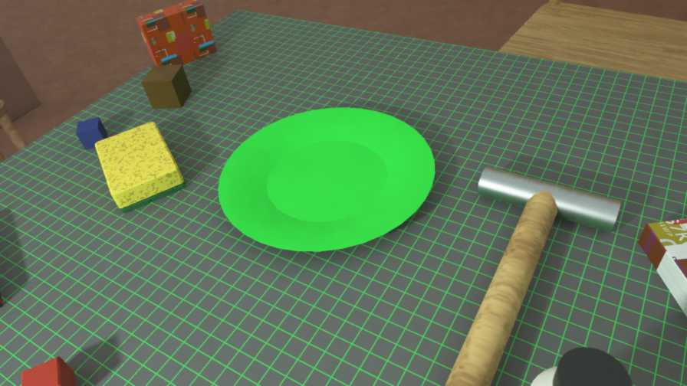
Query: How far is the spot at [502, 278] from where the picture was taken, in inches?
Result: 14.2 inches
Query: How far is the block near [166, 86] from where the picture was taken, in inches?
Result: 23.9 inches
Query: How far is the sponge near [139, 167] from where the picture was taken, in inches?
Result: 19.7 inches
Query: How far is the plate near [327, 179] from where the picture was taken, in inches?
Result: 19.4 inches
